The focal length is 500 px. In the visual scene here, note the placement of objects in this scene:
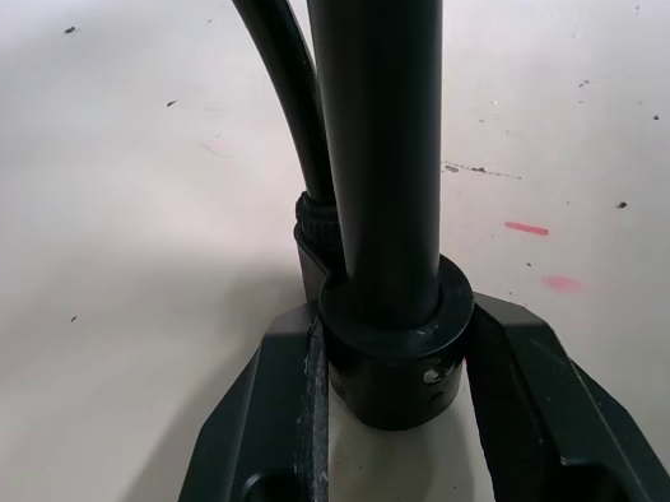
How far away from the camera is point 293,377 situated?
0.220 ft

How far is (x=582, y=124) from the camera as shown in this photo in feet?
0.505

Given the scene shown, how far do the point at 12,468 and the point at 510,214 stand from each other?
0.125m

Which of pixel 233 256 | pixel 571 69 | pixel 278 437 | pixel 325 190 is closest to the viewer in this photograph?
pixel 278 437

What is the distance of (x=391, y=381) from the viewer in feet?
0.268

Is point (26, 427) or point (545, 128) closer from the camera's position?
point (26, 427)

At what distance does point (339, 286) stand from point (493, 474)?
1.55 inches

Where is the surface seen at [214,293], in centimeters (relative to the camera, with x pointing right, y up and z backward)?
(-2.8, -1.0, -11.7)

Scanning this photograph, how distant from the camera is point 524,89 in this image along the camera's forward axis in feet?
0.554

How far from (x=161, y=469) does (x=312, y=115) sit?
0.229 ft

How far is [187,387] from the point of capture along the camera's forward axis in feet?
0.336

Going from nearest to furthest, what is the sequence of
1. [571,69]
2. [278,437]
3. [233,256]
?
[278,437], [233,256], [571,69]

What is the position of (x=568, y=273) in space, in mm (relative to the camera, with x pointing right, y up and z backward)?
(56, -5, -116)

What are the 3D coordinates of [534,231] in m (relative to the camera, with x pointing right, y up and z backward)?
(0.051, 0.005, -0.126)

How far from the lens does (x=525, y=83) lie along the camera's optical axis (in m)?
0.171

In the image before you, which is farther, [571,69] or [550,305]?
[571,69]

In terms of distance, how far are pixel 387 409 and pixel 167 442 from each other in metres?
0.043

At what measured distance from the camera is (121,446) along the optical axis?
9.6 cm

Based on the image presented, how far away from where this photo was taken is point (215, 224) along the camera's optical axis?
5.14 inches

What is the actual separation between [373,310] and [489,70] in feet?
0.434

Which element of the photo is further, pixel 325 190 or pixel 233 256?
pixel 233 256

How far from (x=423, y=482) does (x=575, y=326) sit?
47mm

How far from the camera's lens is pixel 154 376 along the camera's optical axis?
0.345ft
